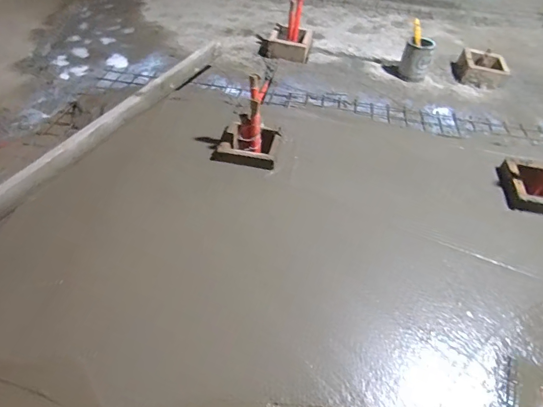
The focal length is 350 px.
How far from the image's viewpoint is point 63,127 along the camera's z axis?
103.7 centimetres

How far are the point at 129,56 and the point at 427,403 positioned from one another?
147.3cm

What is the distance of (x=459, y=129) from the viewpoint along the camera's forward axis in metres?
1.16

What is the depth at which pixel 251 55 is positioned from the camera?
4.781 ft

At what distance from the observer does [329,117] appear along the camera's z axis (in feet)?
3.73

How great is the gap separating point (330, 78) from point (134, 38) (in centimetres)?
86.4

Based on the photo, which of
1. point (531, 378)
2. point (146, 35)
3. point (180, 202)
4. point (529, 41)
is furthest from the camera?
point (529, 41)

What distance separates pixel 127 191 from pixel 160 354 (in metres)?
0.36

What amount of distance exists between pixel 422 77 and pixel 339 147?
0.60m

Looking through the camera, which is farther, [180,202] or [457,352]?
[180,202]

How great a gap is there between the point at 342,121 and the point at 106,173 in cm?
71.8

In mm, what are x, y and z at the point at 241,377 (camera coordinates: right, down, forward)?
(-51, 299, 604)

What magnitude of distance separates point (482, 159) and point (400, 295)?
1.817ft

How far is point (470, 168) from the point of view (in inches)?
39.53

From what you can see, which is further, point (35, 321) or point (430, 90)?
point (430, 90)

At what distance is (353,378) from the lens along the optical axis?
0.58 m

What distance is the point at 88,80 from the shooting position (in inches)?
49.41

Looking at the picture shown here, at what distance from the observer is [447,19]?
1839 millimetres

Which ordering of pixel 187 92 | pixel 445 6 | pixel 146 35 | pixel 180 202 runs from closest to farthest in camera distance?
pixel 180 202 → pixel 187 92 → pixel 146 35 → pixel 445 6

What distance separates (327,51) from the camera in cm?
153.5

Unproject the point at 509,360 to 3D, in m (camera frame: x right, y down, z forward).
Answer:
(0.422, 0.279, 0.622)

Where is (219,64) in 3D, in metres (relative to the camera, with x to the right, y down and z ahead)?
(-0.203, -0.544, 1.375)

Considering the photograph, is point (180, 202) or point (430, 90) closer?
point (180, 202)
